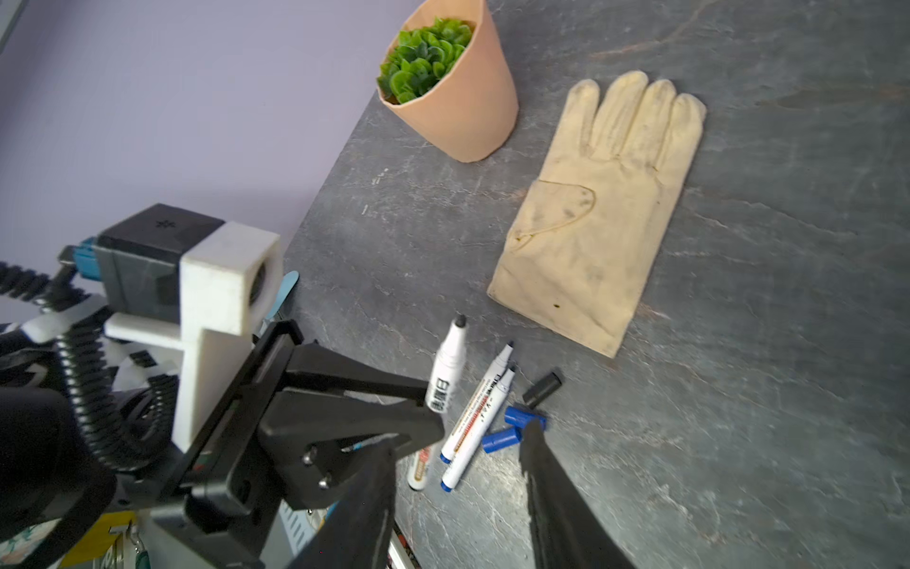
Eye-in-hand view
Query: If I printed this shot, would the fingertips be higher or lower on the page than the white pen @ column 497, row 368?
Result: The fingertips are lower in the shot.
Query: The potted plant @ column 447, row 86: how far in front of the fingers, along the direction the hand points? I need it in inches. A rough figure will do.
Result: Approximately 11 in.
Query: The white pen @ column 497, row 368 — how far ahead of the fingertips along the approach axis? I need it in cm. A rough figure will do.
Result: Close to 17 cm.
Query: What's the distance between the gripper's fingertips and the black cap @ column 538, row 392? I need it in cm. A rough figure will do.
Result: It's 20 cm.
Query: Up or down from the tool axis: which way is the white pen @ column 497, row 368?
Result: It's down in the gripper's frame.
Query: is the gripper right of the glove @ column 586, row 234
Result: no
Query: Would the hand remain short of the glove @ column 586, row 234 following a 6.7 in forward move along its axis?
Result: yes
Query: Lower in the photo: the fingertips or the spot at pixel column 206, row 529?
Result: In the photo, the spot at pixel column 206, row 529 appears lower than the fingertips.
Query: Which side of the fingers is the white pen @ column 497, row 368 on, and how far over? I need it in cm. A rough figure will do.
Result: 4 cm to the right.
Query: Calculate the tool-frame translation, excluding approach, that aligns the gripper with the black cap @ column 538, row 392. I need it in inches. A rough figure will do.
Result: It's 3 in to the right and 5 in down.
